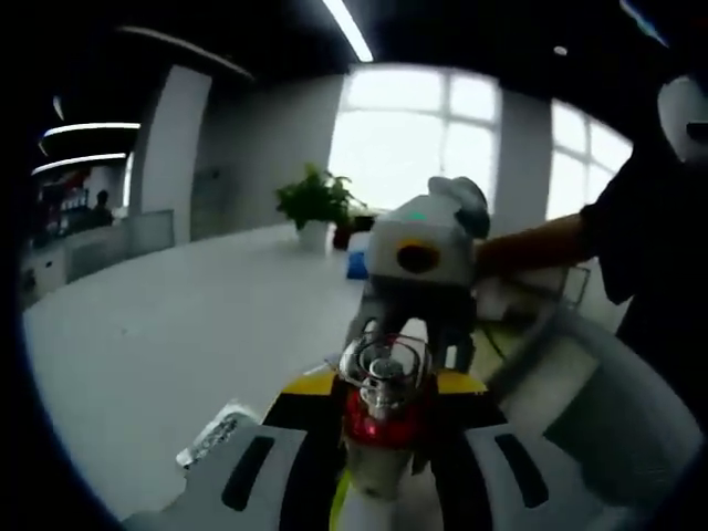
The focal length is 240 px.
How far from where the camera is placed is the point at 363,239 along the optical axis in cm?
71.0

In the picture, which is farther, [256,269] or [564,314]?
[256,269]

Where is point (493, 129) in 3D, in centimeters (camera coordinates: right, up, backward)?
(118.1, 144.4, -183.9)

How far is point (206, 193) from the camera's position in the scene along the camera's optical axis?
2339mm

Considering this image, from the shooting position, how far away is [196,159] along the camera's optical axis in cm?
222.7

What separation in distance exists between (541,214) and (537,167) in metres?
0.486

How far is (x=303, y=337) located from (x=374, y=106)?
7.963 feet

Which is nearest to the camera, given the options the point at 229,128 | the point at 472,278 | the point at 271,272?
the point at 472,278

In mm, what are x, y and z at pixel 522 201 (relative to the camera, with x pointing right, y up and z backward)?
(1448, 705, -1938)

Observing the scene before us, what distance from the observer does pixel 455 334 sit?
154mm

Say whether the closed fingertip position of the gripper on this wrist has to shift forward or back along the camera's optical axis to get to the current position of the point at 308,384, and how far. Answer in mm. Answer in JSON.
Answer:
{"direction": "back", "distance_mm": 34}

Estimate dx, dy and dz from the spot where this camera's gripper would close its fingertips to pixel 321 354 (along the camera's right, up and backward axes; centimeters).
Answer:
(-8.3, -7.4, -21.3)

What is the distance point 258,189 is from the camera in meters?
2.298

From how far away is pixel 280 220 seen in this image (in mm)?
2386

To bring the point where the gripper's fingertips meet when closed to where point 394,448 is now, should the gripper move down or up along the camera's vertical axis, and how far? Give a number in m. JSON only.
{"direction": "down", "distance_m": 0.036}

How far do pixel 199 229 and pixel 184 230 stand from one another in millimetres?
433

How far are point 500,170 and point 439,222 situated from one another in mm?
2337

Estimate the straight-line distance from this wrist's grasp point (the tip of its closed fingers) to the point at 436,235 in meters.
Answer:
0.081

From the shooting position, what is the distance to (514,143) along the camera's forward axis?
5.881 ft

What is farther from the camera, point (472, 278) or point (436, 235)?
point (472, 278)

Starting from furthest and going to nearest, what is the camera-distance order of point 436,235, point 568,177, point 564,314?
point 568,177
point 564,314
point 436,235

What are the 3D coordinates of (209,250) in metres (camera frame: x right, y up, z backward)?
(-0.688, 0.092, -0.783)

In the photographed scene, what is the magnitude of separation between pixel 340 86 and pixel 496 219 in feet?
7.091

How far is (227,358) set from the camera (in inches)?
10.85

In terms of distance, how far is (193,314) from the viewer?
355 mm

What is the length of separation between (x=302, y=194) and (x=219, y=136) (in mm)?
2569

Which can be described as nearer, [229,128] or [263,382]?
[263,382]
